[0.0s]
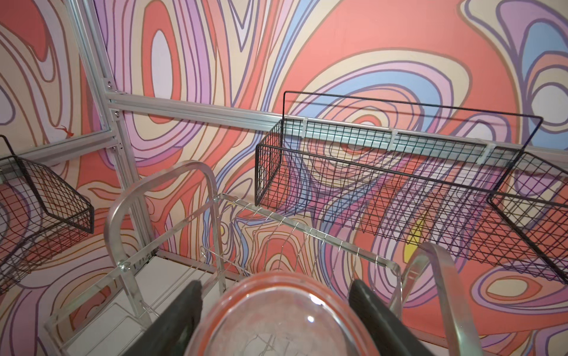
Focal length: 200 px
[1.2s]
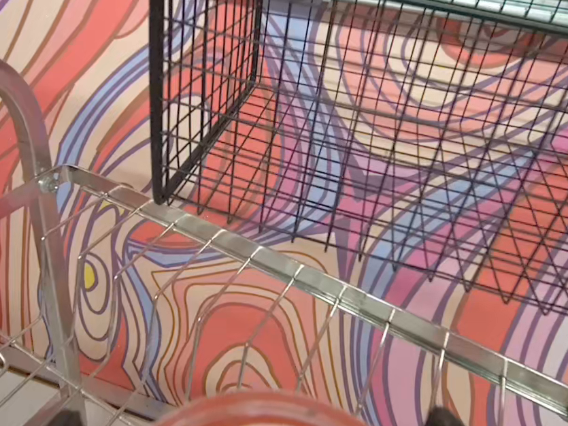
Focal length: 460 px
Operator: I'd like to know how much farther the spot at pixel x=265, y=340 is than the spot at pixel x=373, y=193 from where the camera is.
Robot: 4 inches
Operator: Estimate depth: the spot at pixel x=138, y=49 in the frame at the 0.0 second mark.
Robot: 17 inches
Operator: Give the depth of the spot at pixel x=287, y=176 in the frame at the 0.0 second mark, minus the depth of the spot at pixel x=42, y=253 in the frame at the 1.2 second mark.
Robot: 7 inches
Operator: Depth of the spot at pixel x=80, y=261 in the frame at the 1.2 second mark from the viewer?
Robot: 19 inches
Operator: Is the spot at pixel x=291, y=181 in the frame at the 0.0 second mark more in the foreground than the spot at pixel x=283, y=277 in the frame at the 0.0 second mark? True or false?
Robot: false
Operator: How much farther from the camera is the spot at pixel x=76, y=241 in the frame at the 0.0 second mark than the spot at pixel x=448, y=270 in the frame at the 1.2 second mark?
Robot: 3 inches
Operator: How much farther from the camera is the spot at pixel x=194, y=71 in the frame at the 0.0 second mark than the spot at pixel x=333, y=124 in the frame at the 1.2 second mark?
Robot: 3 inches
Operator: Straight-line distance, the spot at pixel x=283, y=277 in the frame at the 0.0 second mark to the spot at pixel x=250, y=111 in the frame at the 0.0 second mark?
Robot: 14 inches
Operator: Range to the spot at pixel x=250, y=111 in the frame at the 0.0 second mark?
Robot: 15 inches
